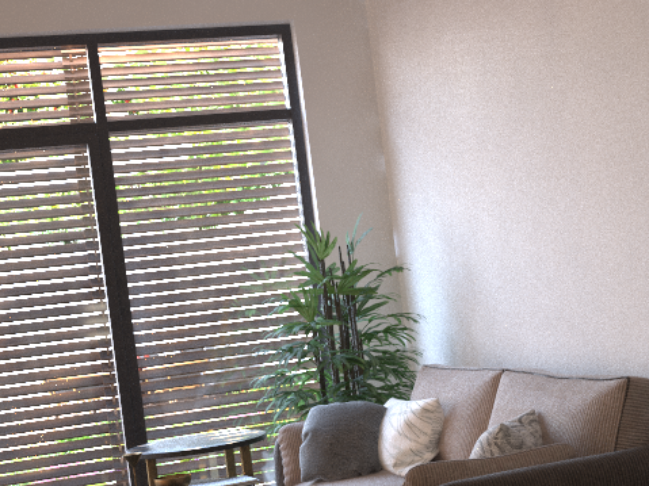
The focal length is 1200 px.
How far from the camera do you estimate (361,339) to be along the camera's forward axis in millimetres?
6274

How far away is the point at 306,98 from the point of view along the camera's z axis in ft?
23.0

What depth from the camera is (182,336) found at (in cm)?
690

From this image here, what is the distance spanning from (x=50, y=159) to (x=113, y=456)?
1.69 meters

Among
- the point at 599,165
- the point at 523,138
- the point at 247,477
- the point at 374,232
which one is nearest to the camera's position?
the point at 599,165

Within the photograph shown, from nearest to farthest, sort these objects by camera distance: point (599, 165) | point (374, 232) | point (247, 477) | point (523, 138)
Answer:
1. point (599, 165)
2. point (523, 138)
3. point (247, 477)
4. point (374, 232)

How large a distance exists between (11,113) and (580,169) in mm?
3464

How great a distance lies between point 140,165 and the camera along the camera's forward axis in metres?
6.92

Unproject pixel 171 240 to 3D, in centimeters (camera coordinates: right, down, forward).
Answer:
(-87, -1, 693)

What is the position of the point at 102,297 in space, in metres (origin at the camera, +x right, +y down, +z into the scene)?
(-1.24, 0.31, 6.81)

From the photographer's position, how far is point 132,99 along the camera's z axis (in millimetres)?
6935

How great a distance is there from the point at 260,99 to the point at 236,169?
17.5 inches

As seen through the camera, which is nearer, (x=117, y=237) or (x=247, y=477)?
(x=247, y=477)

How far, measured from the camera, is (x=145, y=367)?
6835 mm

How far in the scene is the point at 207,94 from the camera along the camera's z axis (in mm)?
7042

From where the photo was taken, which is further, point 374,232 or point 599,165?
point 374,232

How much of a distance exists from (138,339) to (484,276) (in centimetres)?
215

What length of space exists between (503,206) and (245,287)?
2.06 metres

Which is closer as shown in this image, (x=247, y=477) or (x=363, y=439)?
(x=363, y=439)

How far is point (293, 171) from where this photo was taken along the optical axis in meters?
7.13

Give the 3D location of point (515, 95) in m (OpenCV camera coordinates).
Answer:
(0.83, -0.64, 5.19)

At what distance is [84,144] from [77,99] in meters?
0.27

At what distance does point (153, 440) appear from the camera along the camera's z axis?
6814mm
